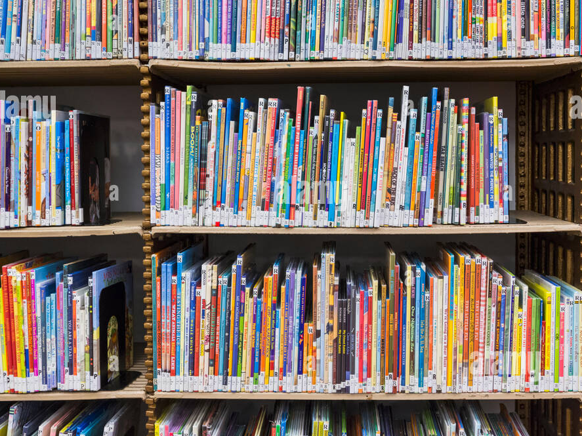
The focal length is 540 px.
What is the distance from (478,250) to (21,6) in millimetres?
1475

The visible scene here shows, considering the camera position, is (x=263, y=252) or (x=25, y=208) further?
(x=263, y=252)

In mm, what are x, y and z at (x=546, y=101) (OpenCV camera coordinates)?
(815, -370, 1692)

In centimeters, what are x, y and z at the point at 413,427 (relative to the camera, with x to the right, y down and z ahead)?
(38, 65, 164)

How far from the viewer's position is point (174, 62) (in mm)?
1452

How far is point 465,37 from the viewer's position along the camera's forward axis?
57.0 inches

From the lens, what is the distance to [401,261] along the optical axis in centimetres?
160

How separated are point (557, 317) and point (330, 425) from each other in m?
0.71

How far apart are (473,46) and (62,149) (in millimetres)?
1151

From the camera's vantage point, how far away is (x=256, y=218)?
1.48m

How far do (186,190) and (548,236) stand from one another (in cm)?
116

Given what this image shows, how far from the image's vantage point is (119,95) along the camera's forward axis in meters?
1.91

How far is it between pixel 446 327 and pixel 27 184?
121 centimetres

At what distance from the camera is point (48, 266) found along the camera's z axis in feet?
5.26

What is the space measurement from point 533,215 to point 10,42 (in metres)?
1.63

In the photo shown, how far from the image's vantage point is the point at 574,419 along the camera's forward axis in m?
1.50

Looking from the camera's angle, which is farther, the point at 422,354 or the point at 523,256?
the point at 523,256

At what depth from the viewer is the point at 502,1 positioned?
56.0 inches

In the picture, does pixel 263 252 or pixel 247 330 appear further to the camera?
pixel 263 252

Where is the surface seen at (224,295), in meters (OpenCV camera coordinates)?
(-0.18, 0.21, 1.50)

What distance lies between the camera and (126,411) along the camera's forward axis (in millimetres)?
1735
